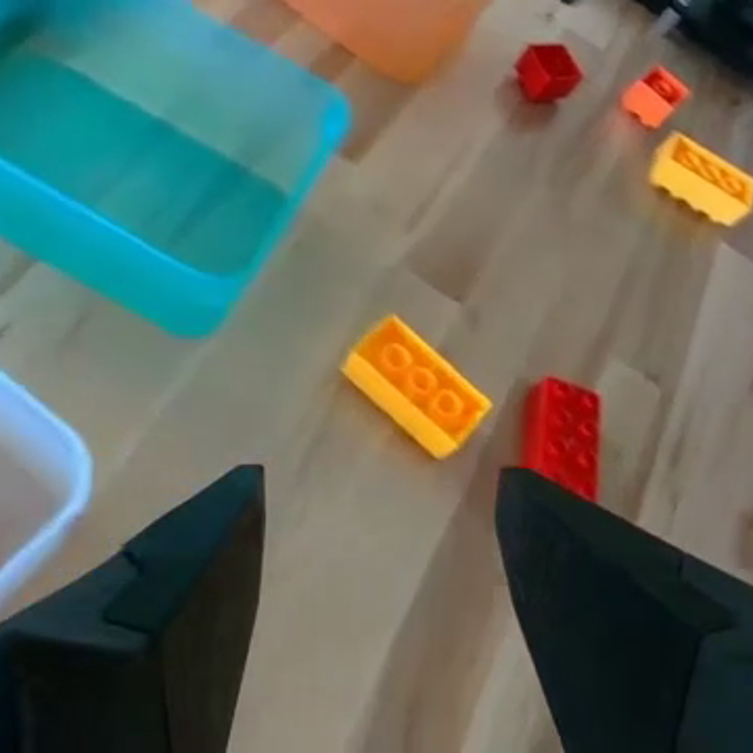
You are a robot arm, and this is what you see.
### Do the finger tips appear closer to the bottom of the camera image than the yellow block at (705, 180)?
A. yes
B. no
A

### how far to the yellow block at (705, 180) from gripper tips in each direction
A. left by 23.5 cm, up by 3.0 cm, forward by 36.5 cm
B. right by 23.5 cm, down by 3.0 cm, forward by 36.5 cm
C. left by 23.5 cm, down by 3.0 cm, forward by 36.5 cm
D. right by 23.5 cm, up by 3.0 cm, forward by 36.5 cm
D

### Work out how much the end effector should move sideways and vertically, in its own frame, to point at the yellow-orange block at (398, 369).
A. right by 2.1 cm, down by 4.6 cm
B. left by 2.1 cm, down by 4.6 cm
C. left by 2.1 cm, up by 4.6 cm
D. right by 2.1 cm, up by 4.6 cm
A

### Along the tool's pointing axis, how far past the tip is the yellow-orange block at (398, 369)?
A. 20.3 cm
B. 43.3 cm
A

